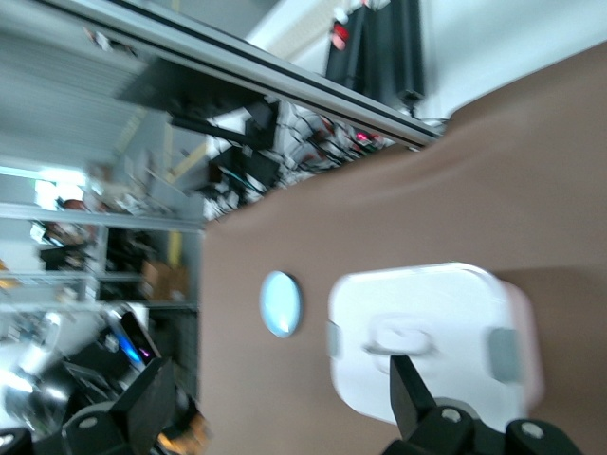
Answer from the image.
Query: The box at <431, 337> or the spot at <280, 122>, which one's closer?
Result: The box at <431, 337>
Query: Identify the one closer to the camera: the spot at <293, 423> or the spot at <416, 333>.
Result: The spot at <416, 333>
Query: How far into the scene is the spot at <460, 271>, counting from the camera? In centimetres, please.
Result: ~51.0 centimeters
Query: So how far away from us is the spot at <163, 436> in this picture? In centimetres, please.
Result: ~33.3 centimeters
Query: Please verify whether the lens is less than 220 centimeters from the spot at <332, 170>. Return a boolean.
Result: True
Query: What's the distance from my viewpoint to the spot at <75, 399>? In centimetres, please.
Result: ~38.7 centimeters
